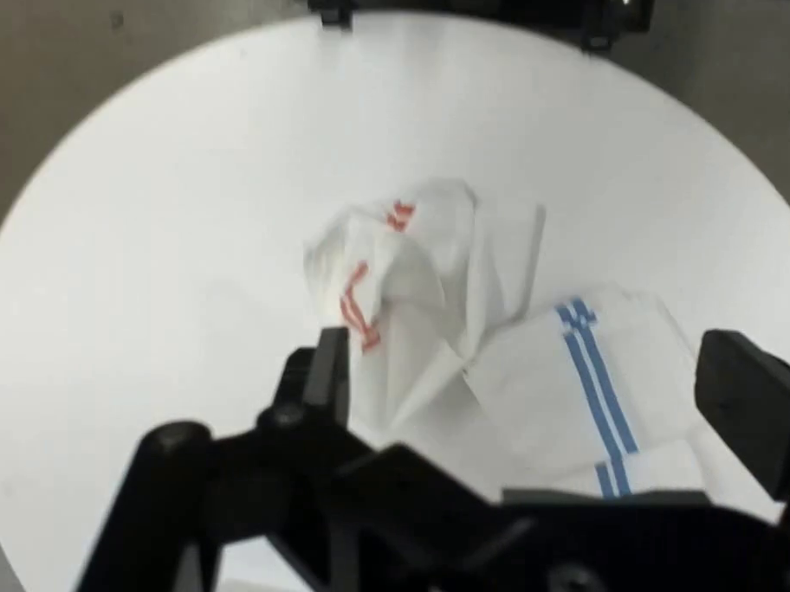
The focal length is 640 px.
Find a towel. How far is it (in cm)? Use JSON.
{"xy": [421, 257], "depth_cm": 57.3}
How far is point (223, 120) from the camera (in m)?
0.606
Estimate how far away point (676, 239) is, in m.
0.547
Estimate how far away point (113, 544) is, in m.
0.083
